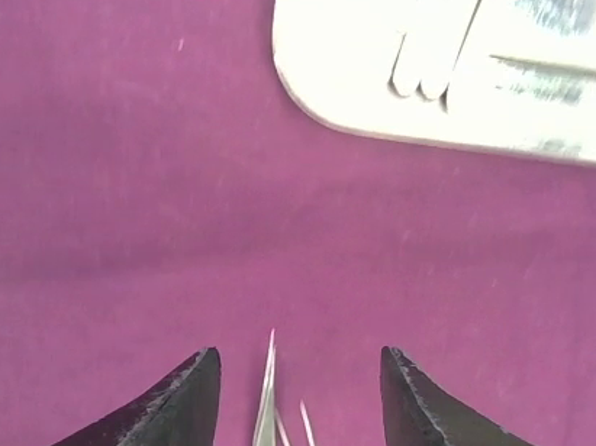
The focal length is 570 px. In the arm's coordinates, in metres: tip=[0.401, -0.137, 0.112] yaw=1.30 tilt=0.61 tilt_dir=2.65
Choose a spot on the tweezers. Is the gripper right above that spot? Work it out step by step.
Tweezers: pixel (263, 436)
Where the gripper would land: (277, 263)
Gap right in the picture ≈ -0.009 m
Gap up in the picture ≈ -0.081 m
Picture right, in the arm's axes = (cos(yaw), sin(yaw)) = (cos(1.30), sin(1.30)) = (0.267, 0.964)
Picture up, in the arm's axes = (-sin(yaw), cos(yaw)) = (-0.964, 0.267)
Move = gap right × picture right + gap up × picture up = -0.009 × (0.267, 0.964) + (-0.081) × (-0.964, 0.267) = (0.076, -0.030) m
Target = tip + move = (0.401, -0.137) + (0.076, -0.030) = (0.477, -0.167) m
Length of the move = √(0.076² + (-0.030)²) = 0.082 m
Lined up (within 0.02 m)? 0.082 ≥ 0.02, so no
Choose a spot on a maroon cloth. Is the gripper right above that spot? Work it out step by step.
Maroon cloth: pixel (102, 197)
Where the gripper would land: (277, 263)
Gap right in the picture ≈ -0.067 m
Gap up in the picture ≈ 0.030 m
Picture right, in the arm's axes = (cos(yaw), sin(yaw)) = (cos(1.30), sin(1.30)) = (0.267, 0.964)
Picture up, in the arm's axes = (-sin(yaw), cos(yaw)) = (-0.964, 0.267)
Move = gap right × picture right + gap up × picture up = -0.067 × (0.267, 0.964) + 0.030 × (-0.964, 0.267) = (-0.047, -0.057) m
Target = tip + move = (0.401, -0.137) + (-0.047, -0.057) = (0.354, -0.194) m
Length of the move = √((-0.047)² + (-0.057)²) = 0.074 m
Lined up (within 0.02 m)? 0.074 ≥ 0.02, so no
